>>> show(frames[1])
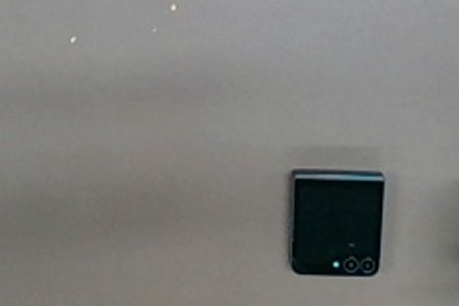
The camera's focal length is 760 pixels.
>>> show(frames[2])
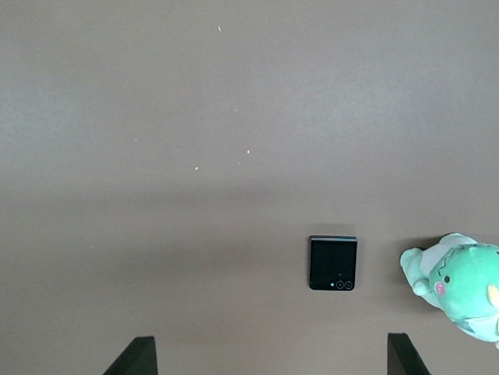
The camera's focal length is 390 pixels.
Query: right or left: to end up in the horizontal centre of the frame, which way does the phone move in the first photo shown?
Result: Left.
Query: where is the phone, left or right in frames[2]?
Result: Right.
